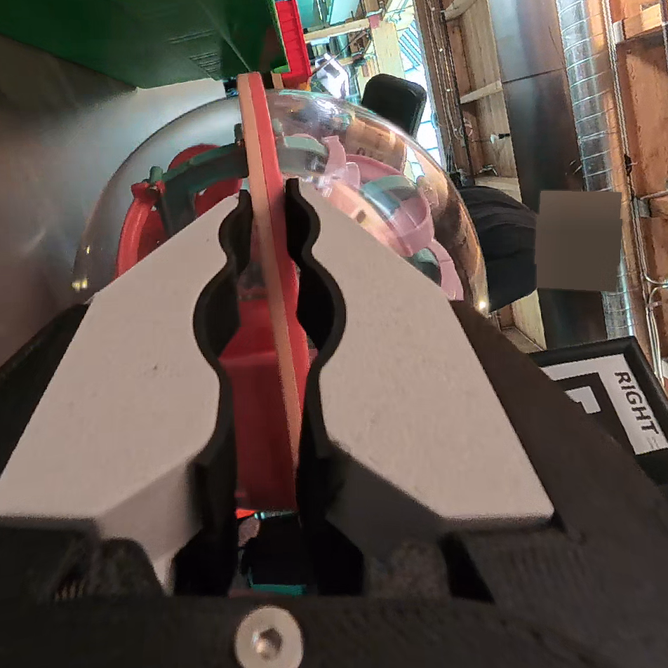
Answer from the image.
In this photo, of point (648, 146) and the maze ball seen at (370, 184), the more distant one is point (648, 146).
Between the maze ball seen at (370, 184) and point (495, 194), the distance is 1.116 metres.
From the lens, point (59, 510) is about 0.064 metres away.
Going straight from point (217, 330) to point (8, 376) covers 0.036 metres.
